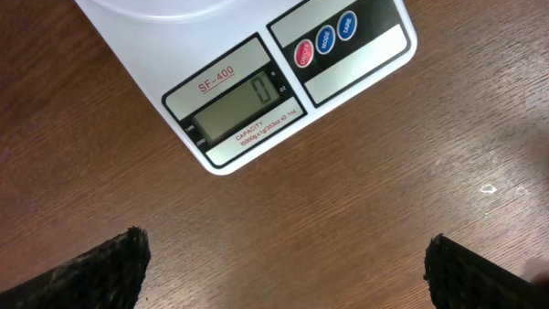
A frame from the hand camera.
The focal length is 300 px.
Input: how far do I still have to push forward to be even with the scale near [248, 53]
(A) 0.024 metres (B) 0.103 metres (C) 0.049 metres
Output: (B) 0.103 metres
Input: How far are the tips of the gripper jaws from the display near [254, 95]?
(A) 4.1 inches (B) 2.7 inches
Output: (A) 4.1 inches
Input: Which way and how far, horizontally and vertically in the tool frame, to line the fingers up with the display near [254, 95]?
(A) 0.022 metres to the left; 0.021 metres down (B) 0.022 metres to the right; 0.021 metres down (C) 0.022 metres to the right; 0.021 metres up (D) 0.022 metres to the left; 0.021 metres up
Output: (D) 0.022 metres to the left; 0.021 metres up
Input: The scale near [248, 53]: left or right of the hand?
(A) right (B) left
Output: (B) left
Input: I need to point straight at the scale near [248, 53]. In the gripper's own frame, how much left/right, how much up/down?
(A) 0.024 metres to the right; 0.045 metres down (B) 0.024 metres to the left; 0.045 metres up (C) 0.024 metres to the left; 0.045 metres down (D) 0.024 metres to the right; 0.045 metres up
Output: (B) 0.024 metres to the left; 0.045 metres up
